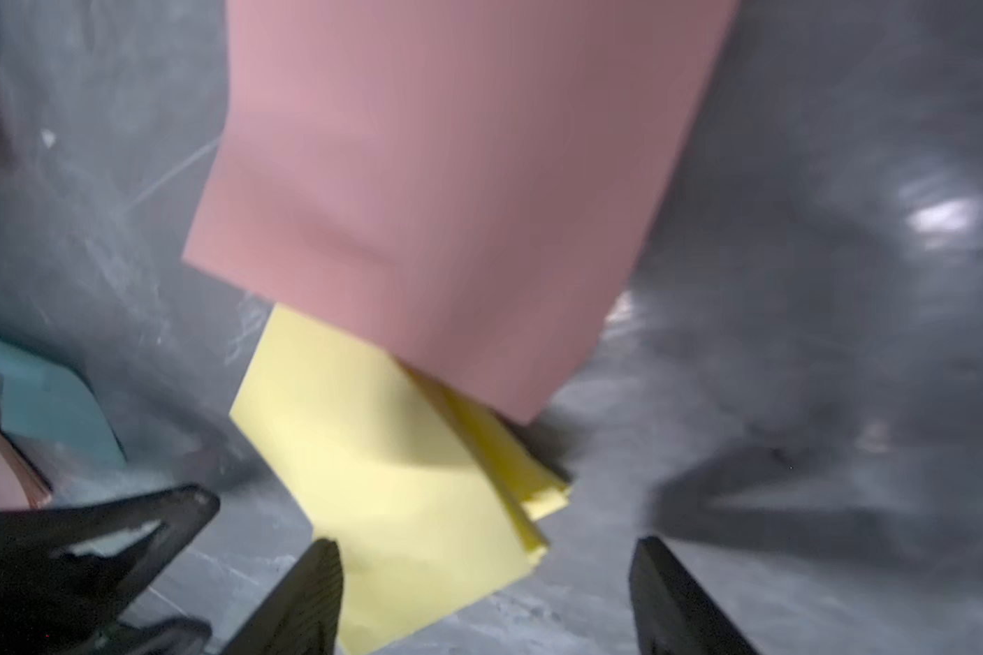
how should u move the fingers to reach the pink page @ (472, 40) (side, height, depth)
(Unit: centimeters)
0.1 cm left, 8.8 cm up and 1.5 cm forward to get there.
